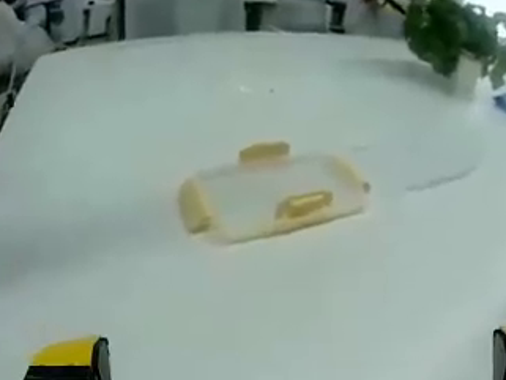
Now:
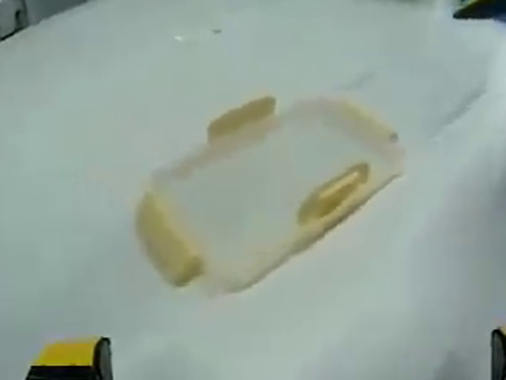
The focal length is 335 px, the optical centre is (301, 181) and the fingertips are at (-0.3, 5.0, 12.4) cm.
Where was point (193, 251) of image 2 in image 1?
[208, 215]
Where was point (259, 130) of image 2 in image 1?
[275, 162]
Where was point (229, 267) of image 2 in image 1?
[227, 230]
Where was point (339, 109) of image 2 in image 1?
[335, 162]
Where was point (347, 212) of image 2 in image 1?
[314, 222]
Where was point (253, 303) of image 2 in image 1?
[233, 253]
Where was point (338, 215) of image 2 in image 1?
[306, 221]
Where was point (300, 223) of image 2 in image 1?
[276, 216]
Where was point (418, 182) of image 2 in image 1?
[372, 218]
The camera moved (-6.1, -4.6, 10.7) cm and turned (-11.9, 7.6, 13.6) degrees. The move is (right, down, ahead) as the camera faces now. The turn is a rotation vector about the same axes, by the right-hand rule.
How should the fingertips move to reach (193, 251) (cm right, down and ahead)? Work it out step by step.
Match in image 1: (208, 215)
Lens distortion: small
Corrected for the turn = (208, 215) rotated by (11.9, -7.6, -13.6) degrees = (162, 173)
Parallax in y = 173 - 251 = -78 px
Pixels from centre = 173 - 181 = -8 px
Depth = (focal length * move down - pixels from centre * move ahead) / parallax = (335 * (-4.6) - (-8) * 10.7) / (-78) = (-1541 - (-85.6)) / (-78) = -1455.4 / (-78) = 18.7 cm
Right of the camera ~ -6.4 cm
Down from the camera ~ 4.1 cm
From the fingertips = (right, down, depth) - fingertips = (-6.4, 4.1, 18.7) - (-0.3, 5.0, 12.4) = (-6.1, -0.9, 6.3) cm
Would closing now pinch that exact spot? no
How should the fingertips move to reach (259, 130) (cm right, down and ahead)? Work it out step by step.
Match in image 1: (275, 162)
Lens distortion: small
Corrected for the turn = (275, 162) rotated by (11.9, -7.6, -13.6) degrees = (216, 102)
Parallax in x = 216 - 259 = -43 px
Pixels from centre = 216 - 301 = -85 px
Depth = (focal length * move right - pixels from centre * move ahead) / parallax = (335 * (-6.1) - (-85) * 10.7) / (-43) = (-2043.5 - (-909.5)) / (-43) = -1134 / (-43) = 26.4 cm
Right of the camera = (x - centre x) * depth / focal length = (259 - 301) * 26.4 / 335 = -3.3 cm
Down from the camera = (y - centre y) * depth / focal length = (130 - 181) * 26.4 / 335 = -4.0 cm
From the fingertips = (right, down, depth) - fingertips = (-3.3, -4.0, 26.4) - (-0.3, 5.0, 12.4) = (-3.0, -9.0, 14.0) cm
Would closing now pinch that exact spot? no
